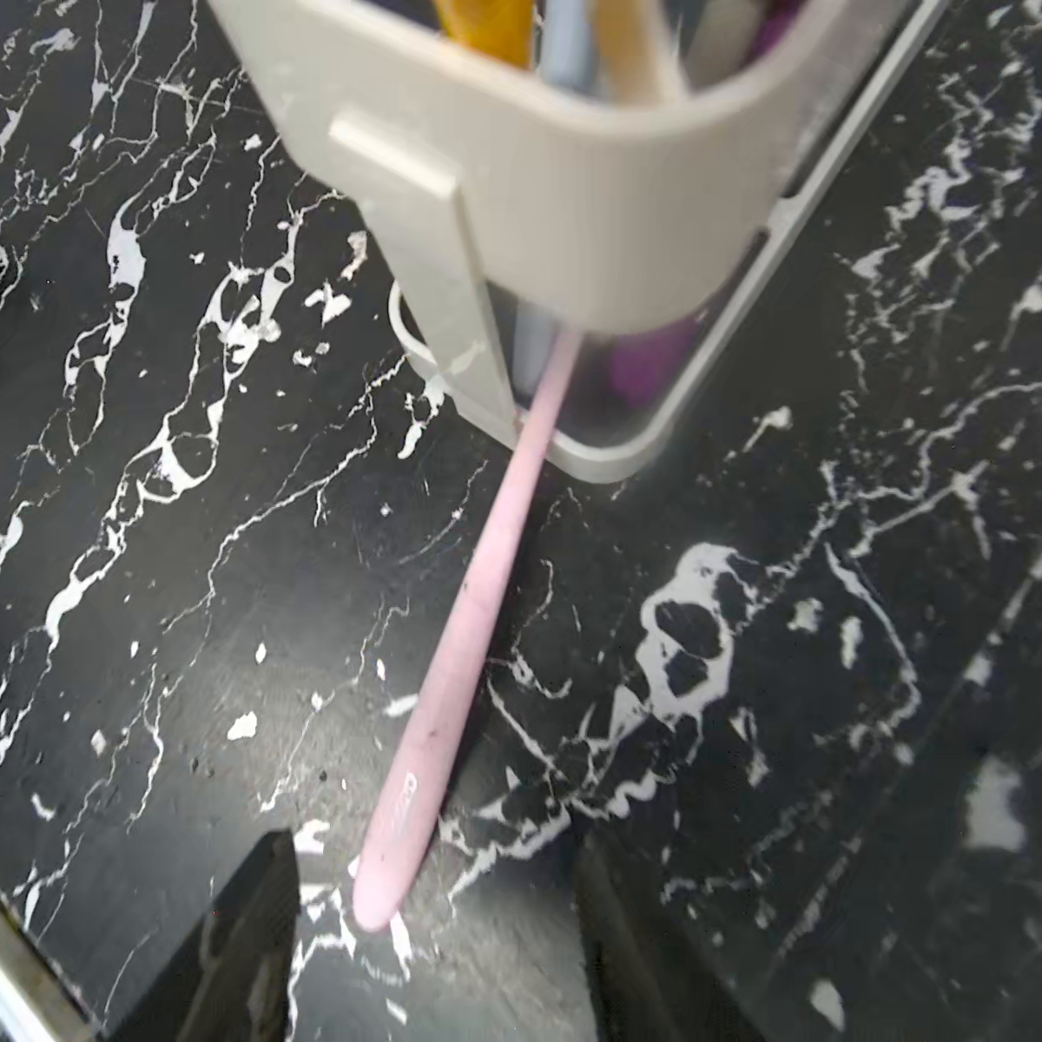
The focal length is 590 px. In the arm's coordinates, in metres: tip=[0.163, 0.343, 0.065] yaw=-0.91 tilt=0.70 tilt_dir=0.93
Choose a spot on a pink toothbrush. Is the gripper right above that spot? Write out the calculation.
Pink toothbrush: pixel (412, 794)
Spot straight below the gripper: (489, 788)
Gap right in the picture: about -0.018 m
Gap up in the picture: about -0.001 m
Picture right, in the arm's axes = (cos(yaw), sin(yaw)) = (cos(-0.91), sin(-0.91)) = (0.614, -0.790)
Picture up, in the arm's axes = (-sin(yaw), cos(yaw)) = (0.790, 0.614)
Move = gap right * picture right + gap up * picture up = -0.018 * (0.614, -0.790) + (-0.001) * (0.790, 0.614) = (-0.012, 0.014) m
Goal = tip + move = (0.163, 0.343) + (-0.012, 0.014) = (0.151, 0.357) m
Distance to move = sqrt((-0.012)^2 + 0.014^2) = 0.018 m
Lined up (within 0.02 m)? 0.018 < 0.02, so yes
